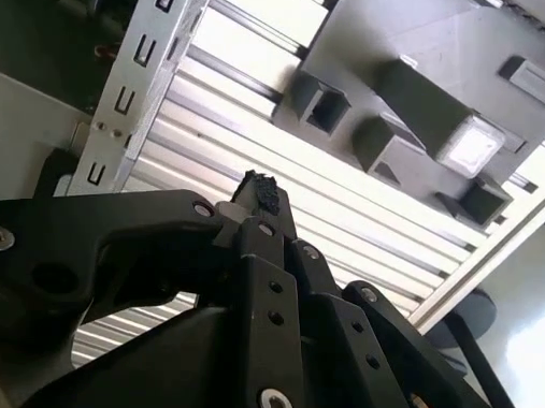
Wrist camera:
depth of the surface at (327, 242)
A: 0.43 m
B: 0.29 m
A
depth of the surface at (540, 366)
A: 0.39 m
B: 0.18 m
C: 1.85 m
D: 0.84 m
C
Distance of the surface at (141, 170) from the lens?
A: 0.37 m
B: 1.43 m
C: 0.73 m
A
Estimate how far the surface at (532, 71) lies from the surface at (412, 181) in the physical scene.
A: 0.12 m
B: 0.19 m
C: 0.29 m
A
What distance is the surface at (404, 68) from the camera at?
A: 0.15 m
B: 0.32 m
B
